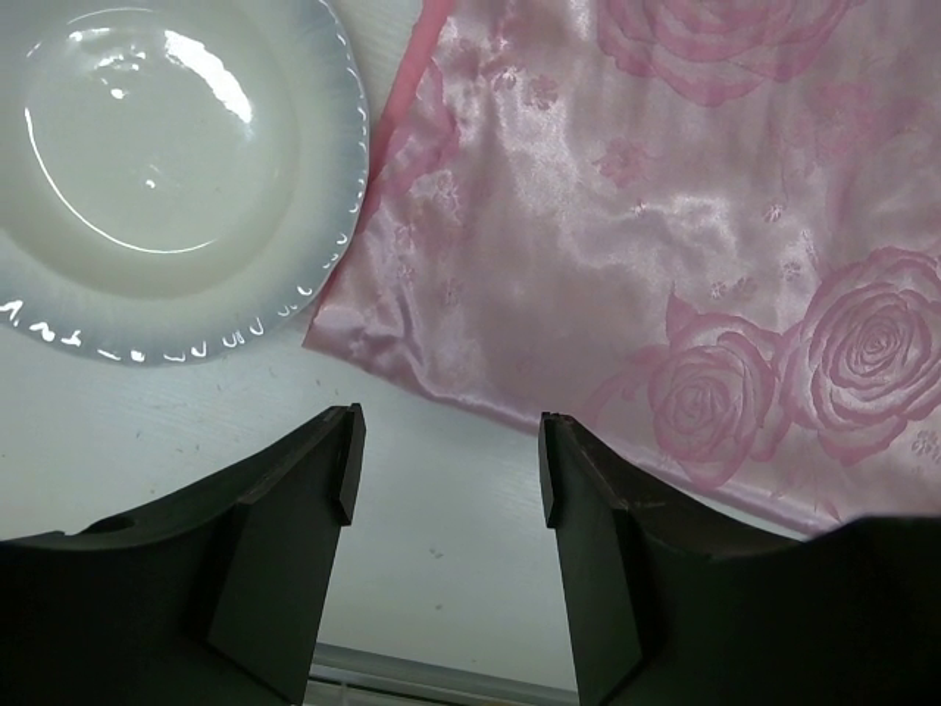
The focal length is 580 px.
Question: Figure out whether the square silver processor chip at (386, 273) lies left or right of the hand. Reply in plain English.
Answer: This photo doesn't show any square silver processor chip.

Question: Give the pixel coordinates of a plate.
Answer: (178, 162)

